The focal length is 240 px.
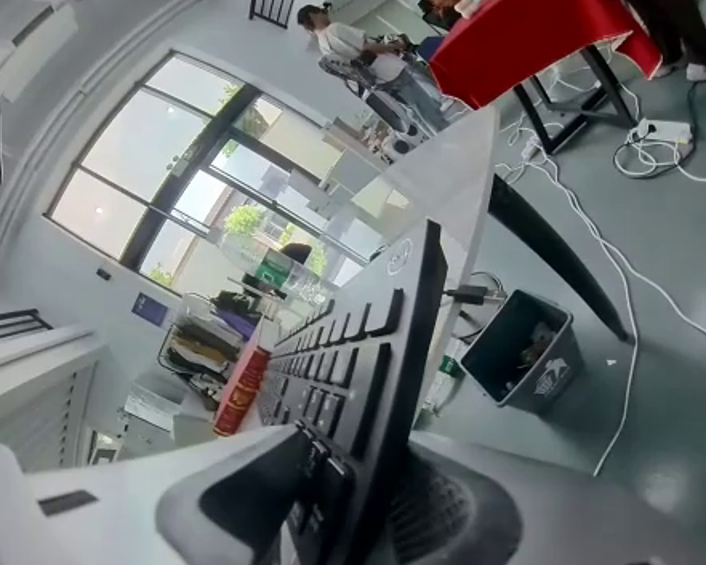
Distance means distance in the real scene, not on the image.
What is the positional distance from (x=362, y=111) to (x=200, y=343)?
3943 mm

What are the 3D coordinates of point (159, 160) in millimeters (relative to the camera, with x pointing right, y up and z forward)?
(-2596, 1736, 2594)

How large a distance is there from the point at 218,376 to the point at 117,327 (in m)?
1.468

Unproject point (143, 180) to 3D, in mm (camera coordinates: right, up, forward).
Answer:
(-2766, 1450, 2500)

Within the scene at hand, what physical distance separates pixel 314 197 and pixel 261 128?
8.800ft

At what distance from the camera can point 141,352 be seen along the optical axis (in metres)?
2.294

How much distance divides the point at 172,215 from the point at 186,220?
211 mm

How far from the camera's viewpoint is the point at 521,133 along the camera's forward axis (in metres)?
1.291

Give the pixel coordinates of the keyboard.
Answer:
[373,372]

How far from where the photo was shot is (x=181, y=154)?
8.938 feet

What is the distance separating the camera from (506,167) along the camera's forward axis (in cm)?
128.8

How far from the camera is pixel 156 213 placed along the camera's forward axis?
8.482ft

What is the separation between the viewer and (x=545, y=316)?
59.2 cm

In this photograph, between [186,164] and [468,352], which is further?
[186,164]

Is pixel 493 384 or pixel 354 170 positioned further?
pixel 354 170

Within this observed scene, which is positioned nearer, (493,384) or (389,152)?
(493,384)

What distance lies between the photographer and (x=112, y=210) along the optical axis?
231.0 centimetres

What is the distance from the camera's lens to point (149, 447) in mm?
1928
